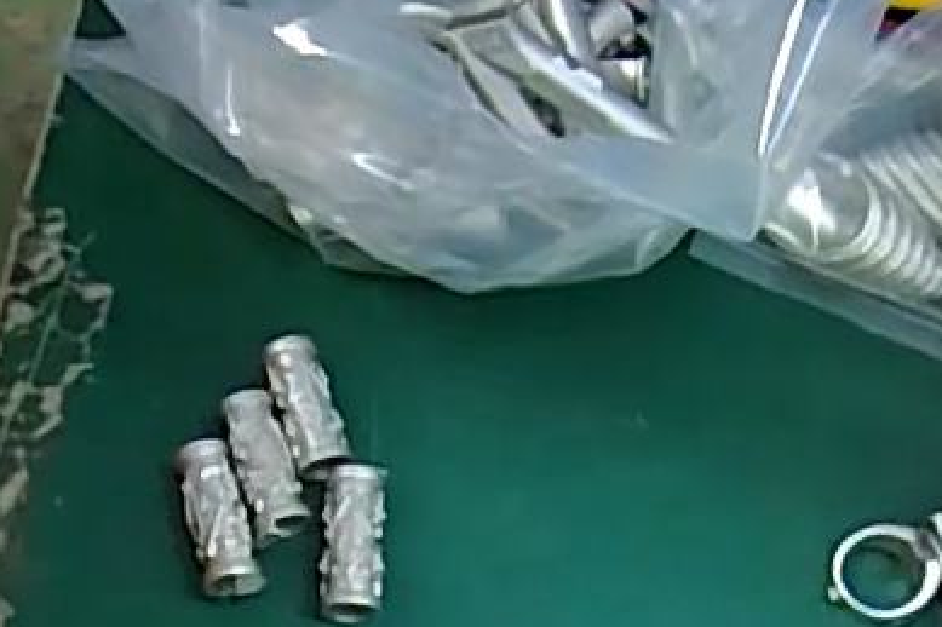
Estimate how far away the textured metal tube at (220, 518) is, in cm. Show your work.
Edge pixels: (196, 440), (236, 598)
Physical size ~ 3.4 cm
Apparent size = sqrt((236 - 196)**2 + (598 - 440)**2) = 163 px
Focal length ~ 1380 px
Depth = focal length * physical size / apparent size = 1380 * 3.4 / 163 = 28.8 cm
